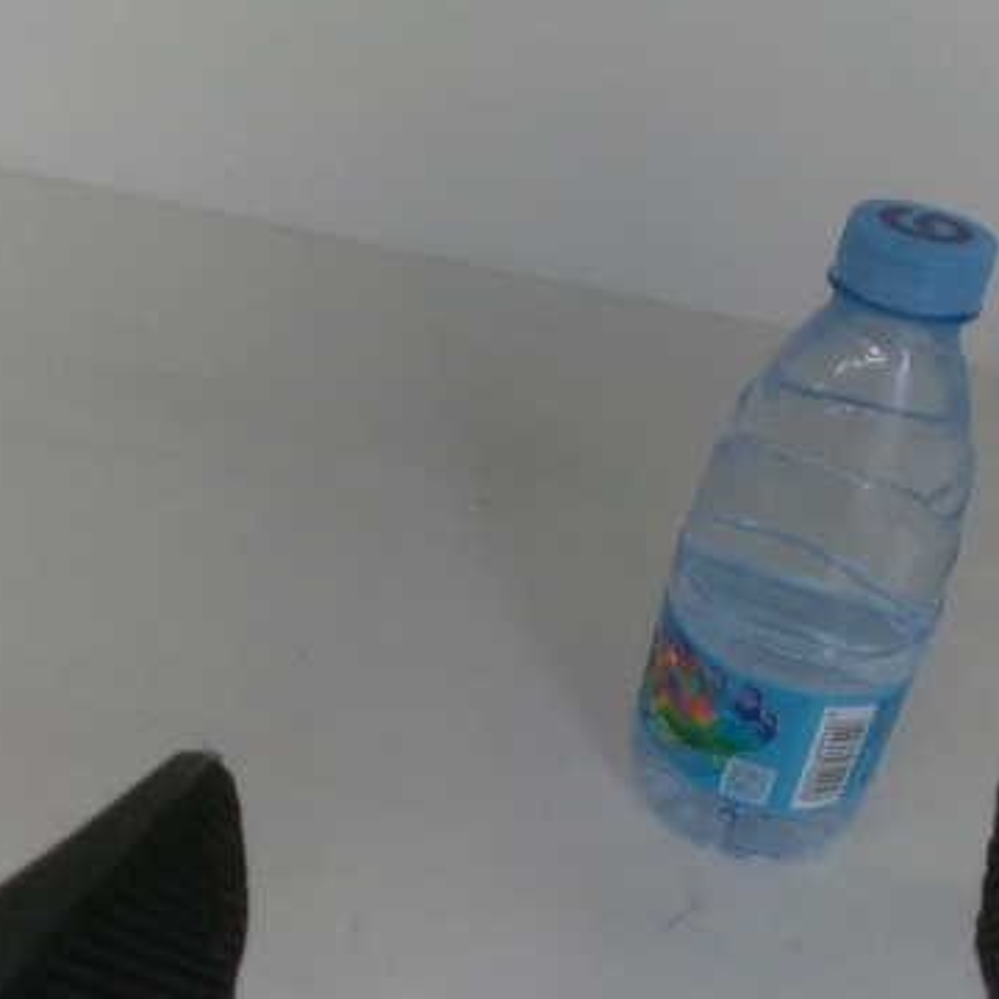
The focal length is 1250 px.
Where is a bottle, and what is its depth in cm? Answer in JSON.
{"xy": [820, 531], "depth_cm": 26.7}
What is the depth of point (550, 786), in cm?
33.3
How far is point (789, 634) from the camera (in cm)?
27.5
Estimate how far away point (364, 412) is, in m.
0.48
